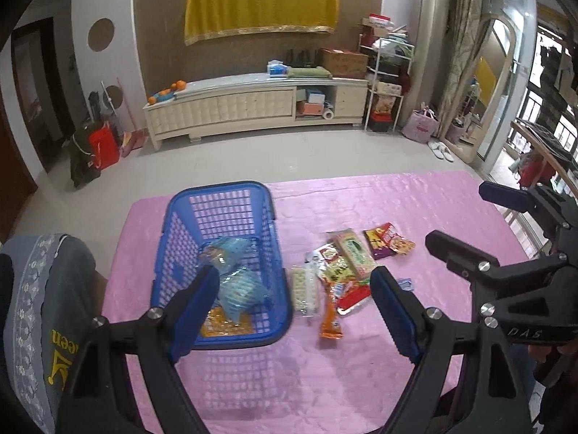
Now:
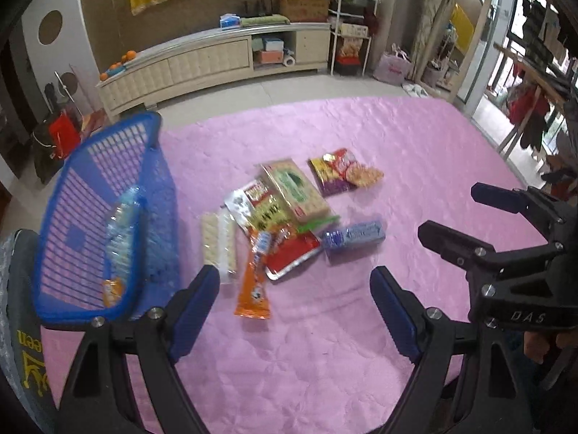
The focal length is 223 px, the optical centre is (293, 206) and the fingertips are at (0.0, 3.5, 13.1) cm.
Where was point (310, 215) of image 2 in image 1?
[368, 273]
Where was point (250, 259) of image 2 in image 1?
[330, 301]
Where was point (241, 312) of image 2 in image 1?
[323, 335]
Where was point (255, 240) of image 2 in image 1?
[333, 288]
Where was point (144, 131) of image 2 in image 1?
[248, 196]
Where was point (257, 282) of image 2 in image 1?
[336, 315]
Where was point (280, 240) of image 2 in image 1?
[347, 289]
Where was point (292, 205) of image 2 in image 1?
[356, 266]
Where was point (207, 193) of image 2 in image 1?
[290, 249]
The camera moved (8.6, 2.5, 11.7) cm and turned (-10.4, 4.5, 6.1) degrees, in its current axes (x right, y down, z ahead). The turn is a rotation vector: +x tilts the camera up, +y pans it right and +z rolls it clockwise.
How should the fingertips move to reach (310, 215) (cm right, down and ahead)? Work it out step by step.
Match in image 1: (368, 273)
Lens distortion: too large to triangulate
Estimated depth ≈ 25.4 cm
Right of the camera = (x - centre x) × depth / focal length = (310 - 293) × 25.4 / 223 = 1.9 cm
Down from the camera = (y - centre y) × depth / focal length = (215 - 206) × 25.4 / 223 = 1.0 cm
Offset = (right, down, depth) - fingertips = (1.9, 1.0, 25.4) - (0.0, 3.5, 13.1) = (1.9, -2.5, 12.3) cm
Between the fingers? no
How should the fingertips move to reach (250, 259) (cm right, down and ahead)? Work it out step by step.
Match in image 1: (330, 301)
Lens distortion: too large to triangulate
Estimated depth ≈ 22.5 cm
Right of the camera ≈ -4.4 cm
Down from the camera ≈ 5.5 cm
Offset = (right, down, depth) - fingertips = (-4.4, 5.5, 22.5) - (0.0, 3.5, 13.1) = (-4.4, 2.0, 9.4) cm
Between the fingers? no
